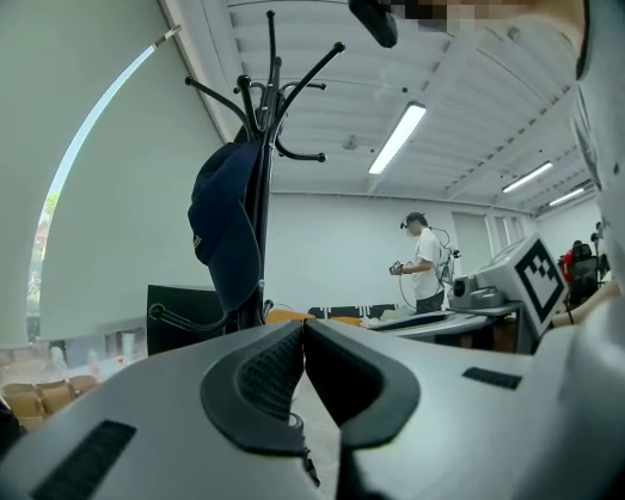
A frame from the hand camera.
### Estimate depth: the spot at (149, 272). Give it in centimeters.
It's roughly 84.5 cm from the lens.

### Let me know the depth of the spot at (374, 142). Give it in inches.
Depth: 85.4 in.

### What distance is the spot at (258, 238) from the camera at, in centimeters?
Depth: 26.2 cm.

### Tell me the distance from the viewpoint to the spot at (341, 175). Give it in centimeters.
About 301.4 cm.

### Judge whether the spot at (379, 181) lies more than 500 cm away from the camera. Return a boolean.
false

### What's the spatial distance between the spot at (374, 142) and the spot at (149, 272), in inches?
Roughly 109.6 in.

